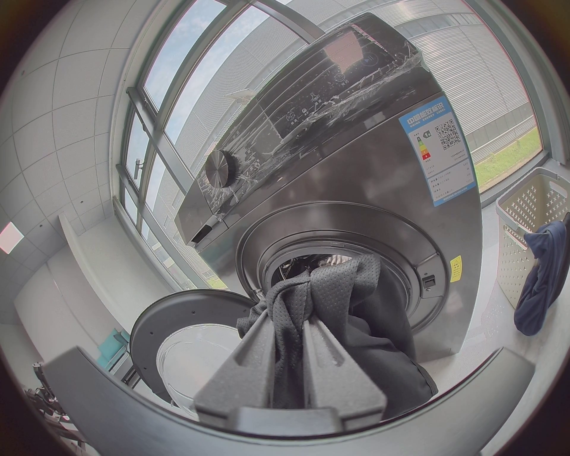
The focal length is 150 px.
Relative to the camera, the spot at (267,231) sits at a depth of 0.265 meters.
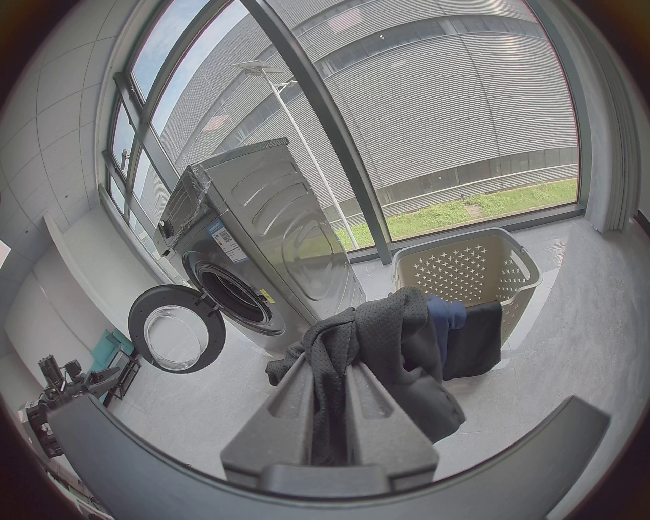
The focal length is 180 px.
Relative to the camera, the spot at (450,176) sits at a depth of 0.762 meters.
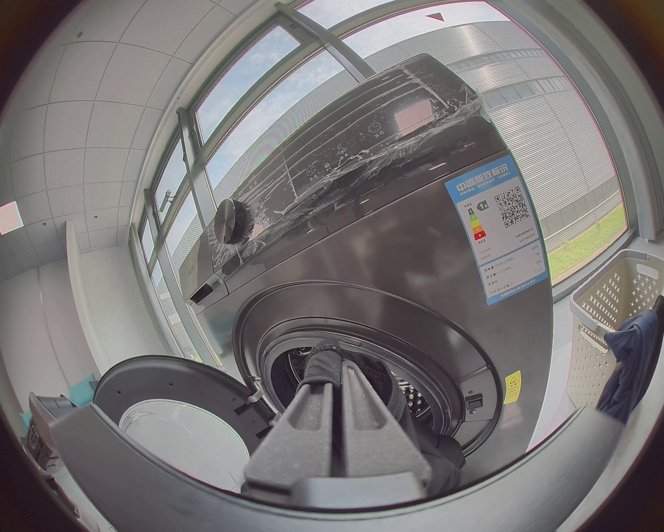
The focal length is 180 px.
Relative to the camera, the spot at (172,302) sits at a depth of 1.966 meters.
